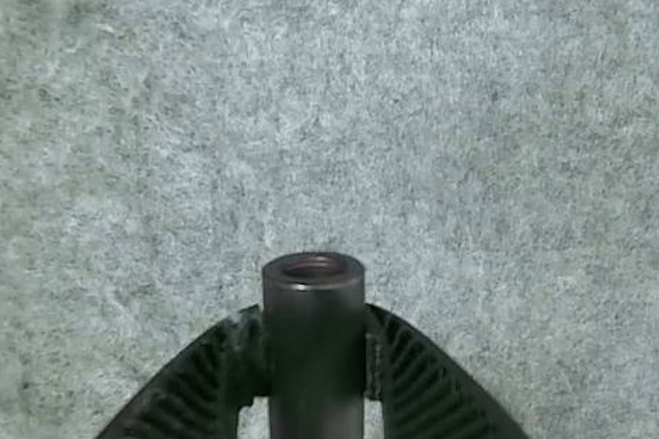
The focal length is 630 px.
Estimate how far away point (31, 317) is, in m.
0.200
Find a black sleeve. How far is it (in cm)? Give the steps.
Pixel: (314, 380)
Edge pixels: (265, 356), (365, 356)
Span in the image = 365 - 265 = 100 px
Actual span ≈ 2.0 cm
Distance from the camera = focal length * actual span / span in the image = 630 * 2.0 / 100 = 12.6 cm
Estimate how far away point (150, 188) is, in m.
0.199
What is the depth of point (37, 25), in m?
0.186
